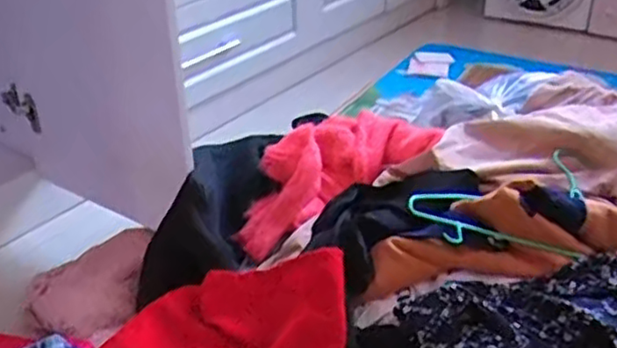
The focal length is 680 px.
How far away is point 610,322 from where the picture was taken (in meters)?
0.713

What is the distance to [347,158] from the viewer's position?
40.75 inches

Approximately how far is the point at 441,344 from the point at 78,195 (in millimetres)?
638

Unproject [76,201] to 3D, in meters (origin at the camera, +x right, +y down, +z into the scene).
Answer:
(-0.368, 0.044, 1.083)

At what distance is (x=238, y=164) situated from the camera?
1.087m

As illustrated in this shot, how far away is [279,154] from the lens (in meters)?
1.024

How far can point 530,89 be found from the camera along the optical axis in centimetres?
115.7

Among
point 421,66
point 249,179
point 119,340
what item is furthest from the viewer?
point 421,66

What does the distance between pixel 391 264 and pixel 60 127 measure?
545mm

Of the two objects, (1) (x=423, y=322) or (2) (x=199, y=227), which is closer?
(1) (x=423, y=322)

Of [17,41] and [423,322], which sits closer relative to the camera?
[423,322]

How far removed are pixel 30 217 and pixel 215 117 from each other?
0.807 metres

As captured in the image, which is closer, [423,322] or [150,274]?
[423,322]

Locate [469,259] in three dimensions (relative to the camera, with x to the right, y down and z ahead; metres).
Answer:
(0.187, 0.099, 0.784)

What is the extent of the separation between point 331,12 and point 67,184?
0.912 m

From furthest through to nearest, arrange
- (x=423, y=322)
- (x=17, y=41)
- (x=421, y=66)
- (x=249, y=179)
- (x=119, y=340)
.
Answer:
1. (x=421, y=66)
2. (x=249, y=179)
3. (x=17, y=41)
4. (x=119, y=340)
5. (x=423, y=322)

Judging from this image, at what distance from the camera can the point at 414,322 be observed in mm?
713

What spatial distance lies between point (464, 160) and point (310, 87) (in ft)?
3.430

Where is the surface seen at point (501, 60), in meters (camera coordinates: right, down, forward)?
(0.500, -0.294, 1.742)

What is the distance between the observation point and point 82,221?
106.5cm

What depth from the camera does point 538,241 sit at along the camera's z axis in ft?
2.522

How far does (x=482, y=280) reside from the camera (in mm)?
761

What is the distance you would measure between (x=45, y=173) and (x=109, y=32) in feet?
1.140
